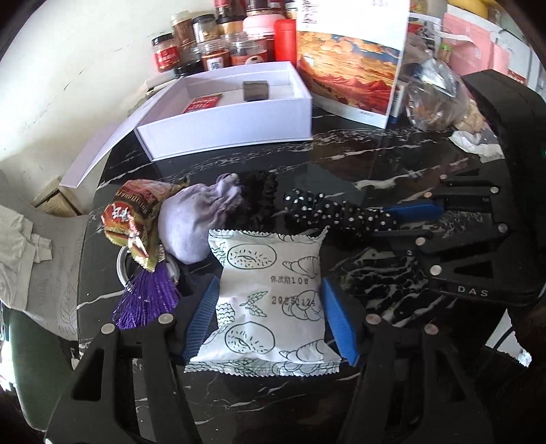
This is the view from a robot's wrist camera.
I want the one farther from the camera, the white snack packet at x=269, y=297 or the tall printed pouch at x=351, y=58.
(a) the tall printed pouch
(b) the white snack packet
(a) the tall printed pouch
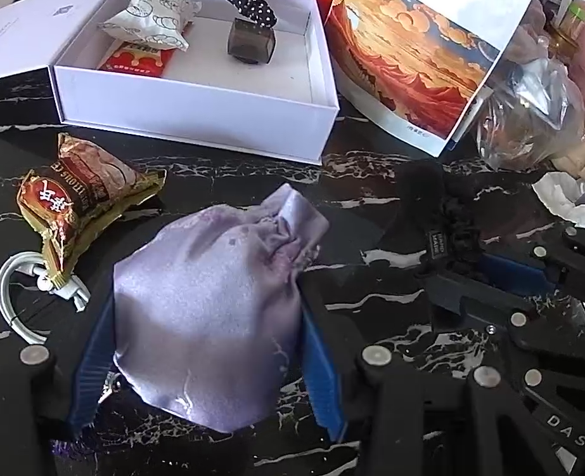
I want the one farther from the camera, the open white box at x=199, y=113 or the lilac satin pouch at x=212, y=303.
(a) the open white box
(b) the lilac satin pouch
(a) the open white box
